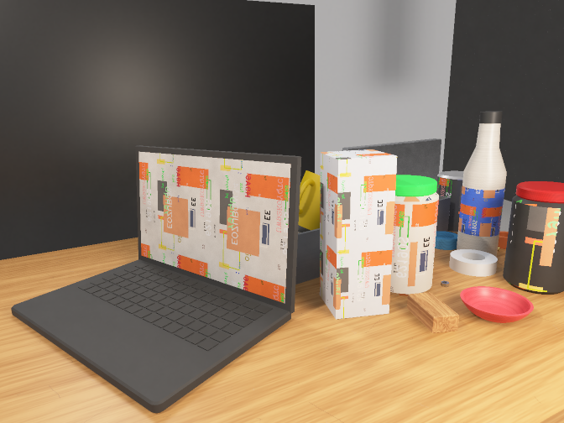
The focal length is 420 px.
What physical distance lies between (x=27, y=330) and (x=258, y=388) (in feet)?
0.999

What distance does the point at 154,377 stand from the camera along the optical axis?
1.275 feet

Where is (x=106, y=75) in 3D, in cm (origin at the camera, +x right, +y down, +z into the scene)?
(-43.1, -33.4, 100.3)

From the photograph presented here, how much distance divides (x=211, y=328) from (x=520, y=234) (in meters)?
0.418

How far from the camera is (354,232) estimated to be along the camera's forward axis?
0.490 metres

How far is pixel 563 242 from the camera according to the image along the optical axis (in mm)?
551

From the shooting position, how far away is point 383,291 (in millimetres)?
518

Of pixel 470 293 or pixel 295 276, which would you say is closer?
pixel 295 276

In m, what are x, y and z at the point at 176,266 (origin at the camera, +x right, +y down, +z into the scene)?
(-0.160, 0.083, 0.627)

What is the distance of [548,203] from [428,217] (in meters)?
0.147

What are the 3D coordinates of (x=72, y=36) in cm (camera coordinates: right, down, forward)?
(-48.9, -40.8, 95.0)

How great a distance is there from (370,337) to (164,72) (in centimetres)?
87.5

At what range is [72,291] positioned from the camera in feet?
1.861

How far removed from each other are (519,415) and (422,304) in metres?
0.161

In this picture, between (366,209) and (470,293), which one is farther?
(470,293)

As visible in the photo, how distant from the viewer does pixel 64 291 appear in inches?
22.34

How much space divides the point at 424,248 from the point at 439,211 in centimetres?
25.2

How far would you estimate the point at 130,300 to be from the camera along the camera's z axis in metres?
0.540

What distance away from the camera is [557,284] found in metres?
0.566

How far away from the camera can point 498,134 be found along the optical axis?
660mm
